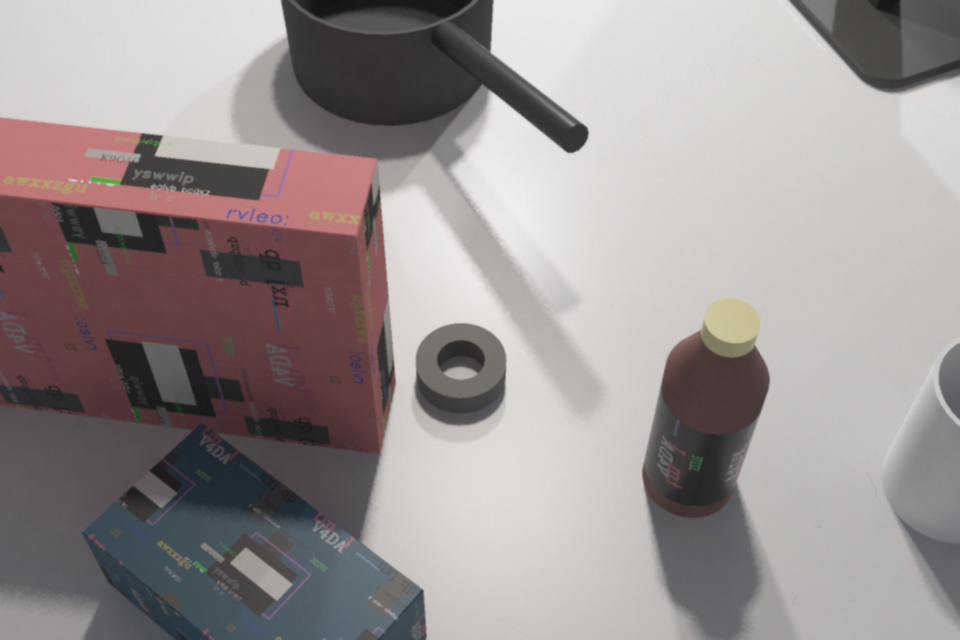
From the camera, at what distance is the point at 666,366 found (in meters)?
0.71

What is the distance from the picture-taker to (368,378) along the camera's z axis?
74.1 centimetres

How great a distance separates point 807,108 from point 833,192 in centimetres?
9.1

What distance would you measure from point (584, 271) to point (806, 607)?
28.5 centimetres

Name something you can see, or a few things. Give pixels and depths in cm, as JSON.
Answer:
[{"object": "bottle", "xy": [706, 412], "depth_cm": 69.2}]

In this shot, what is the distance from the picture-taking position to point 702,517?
30.93 inches

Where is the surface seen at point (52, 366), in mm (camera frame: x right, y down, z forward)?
(-267, 29, 782)

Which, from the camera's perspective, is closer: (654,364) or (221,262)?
(221,262)

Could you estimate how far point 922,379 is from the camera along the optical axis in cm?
85.0

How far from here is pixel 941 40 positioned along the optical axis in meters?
1.04

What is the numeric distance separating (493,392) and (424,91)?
0.27 m

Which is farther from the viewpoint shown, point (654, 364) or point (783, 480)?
point (654, 364)

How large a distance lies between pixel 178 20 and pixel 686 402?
0.60 meters

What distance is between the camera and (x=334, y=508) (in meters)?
0.79

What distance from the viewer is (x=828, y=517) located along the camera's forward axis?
78.6 centimetres

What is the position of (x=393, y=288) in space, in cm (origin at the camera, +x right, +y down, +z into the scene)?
(-6.2, -2.2, 89.3)

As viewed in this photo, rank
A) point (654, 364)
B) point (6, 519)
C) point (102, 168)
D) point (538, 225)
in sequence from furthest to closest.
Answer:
point (538, 225) → point (654, 364) → point (6, 519) → point (102, 168)

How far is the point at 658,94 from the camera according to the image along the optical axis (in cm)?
101.5
